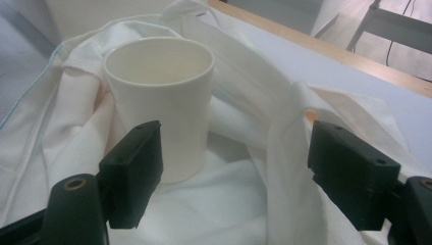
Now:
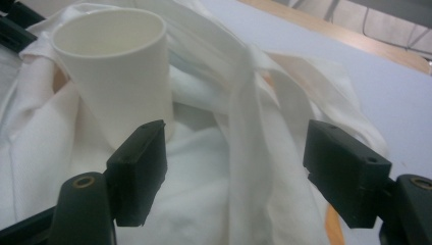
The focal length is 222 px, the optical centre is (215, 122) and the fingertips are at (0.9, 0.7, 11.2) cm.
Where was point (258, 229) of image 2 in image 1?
out of view
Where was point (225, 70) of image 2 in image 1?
[264, 104]
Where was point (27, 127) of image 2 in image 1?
[63, 144]
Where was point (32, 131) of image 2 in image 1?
[68, 148]
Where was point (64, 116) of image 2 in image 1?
[101, 136]
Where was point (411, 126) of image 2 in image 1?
out of view
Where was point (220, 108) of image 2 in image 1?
[255, 141]
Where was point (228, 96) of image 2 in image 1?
[267, 130]
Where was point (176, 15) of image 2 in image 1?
[221, 47]
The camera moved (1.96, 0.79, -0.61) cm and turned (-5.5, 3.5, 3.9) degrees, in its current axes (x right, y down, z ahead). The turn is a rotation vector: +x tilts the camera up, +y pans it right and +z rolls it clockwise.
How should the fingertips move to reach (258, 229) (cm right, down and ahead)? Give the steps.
Match in image 1: out of view, so can't triangulate
Depth by eye ~ 13.6 cm
Right of the camera = (x - centre x) * depth / focal length = (258 - 215) * 13.6 / 222 = 2.6 cm
Down from the camera = (y - centre y) * depth / focal length = (229 - 122) * 13.6 / 222 = 6.6 cm
Offset = (right, down, depth) - fingertips = (2.6, 6.6, 13.6) - (0.9, 0.7, 11.2) = (1.7, 5.9, 2.4) cm
Would closing now pinch that exact spot? no
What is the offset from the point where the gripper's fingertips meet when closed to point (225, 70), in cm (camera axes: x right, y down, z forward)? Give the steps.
Match in image 1: (264, 104)
Lens distortion: small
With the camera's turn undone = (264, 104) rotated by (5.5, -3.5, -3.9) degrees = (248, 80)
Shift in x = 248 - 225 = 23 px
Pixels from centre = 248 - 215 = 33 px
Depth = (focal length * move right - pixels from centre * move ahead) / shift = (222 * 1.96 - 33 * (-0.61)) / 23 = (435.12 - (-20.13)) / 23 = 455.25 / 23 = 19.8 cm
Right of the camera = (x - centre x) * depth / focal length = (225 - 215) * 19.8 / 222 = 0.9 cm
Down from the camera = (y - centre y) * depth / focal length = (70 - 122) * 19.8 / 222 = -4.6 cm
Offset = (right, down, depth) - fingertips = (0.9, -4.6, 19.8) - (0.9, 0.7, 11.2) = (0.0, -5.3, 8.6) cm
Would closing now pinch that exact spot? no
